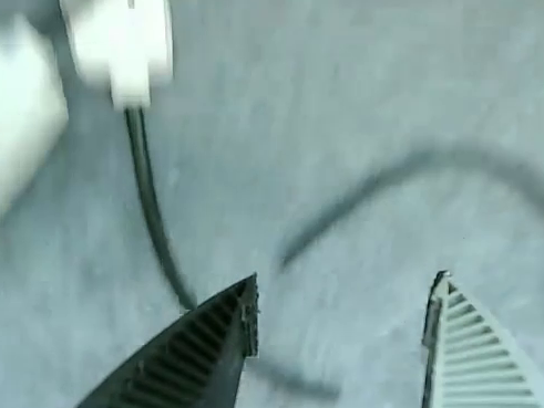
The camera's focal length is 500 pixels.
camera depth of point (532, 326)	17.6 centimeters
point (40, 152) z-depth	15.4 centimeters
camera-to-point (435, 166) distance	17.5 centimeters
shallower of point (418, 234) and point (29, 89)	point (29, 89)
